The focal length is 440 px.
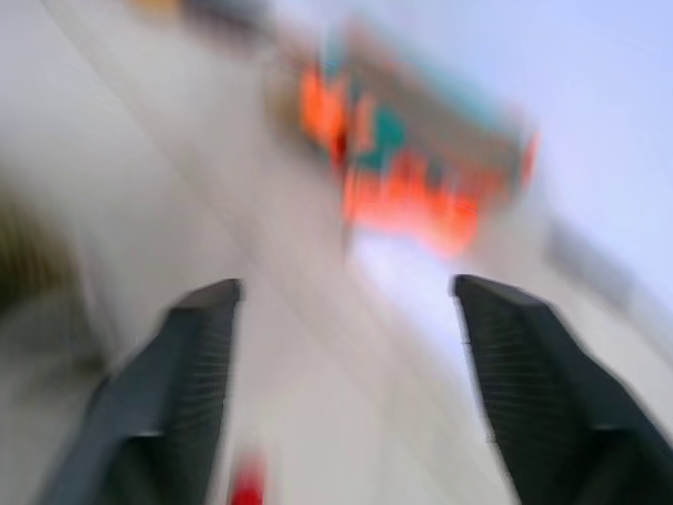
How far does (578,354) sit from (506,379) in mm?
14

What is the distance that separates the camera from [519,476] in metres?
0.073

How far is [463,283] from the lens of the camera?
100mm

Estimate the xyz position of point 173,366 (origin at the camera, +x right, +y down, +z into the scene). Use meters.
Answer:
(-0.024, 0.017, 0.064)

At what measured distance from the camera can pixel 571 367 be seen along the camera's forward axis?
0.214 ft

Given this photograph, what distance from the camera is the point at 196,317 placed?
0.244ft

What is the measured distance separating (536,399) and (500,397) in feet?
0.038

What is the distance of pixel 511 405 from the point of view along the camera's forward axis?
0.248ft

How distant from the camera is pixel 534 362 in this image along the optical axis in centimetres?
6.9

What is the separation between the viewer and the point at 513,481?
0.075 meters

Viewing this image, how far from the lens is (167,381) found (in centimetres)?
6.2

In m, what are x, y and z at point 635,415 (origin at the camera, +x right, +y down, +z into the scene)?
(0.042, 0.023, 0.061)

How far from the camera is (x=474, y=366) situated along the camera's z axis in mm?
92

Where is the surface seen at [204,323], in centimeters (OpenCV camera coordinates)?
(-2.2, 1.2, 7.4)
